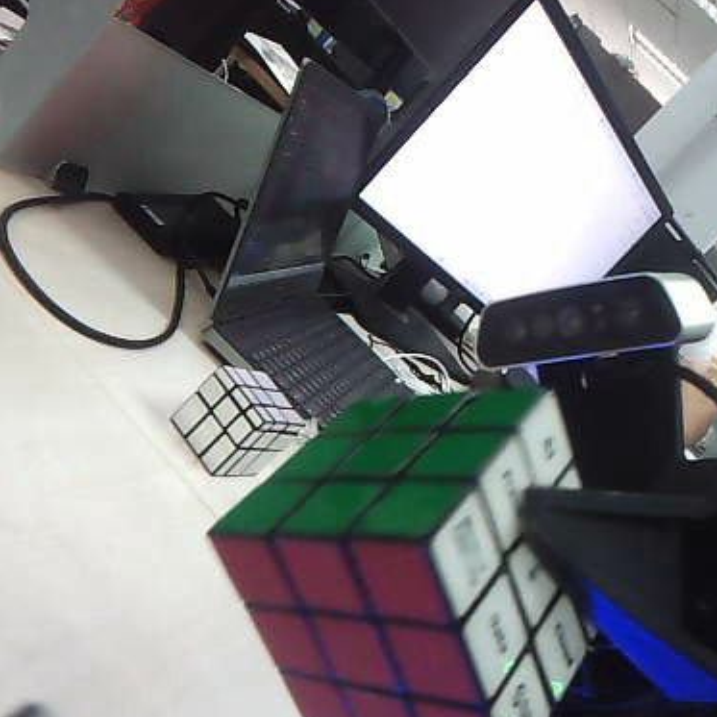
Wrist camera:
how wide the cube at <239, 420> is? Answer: roughly 0.08 metres
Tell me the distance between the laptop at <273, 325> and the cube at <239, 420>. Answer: roughly 0.29 metres
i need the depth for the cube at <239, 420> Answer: roughly 0.62 metres
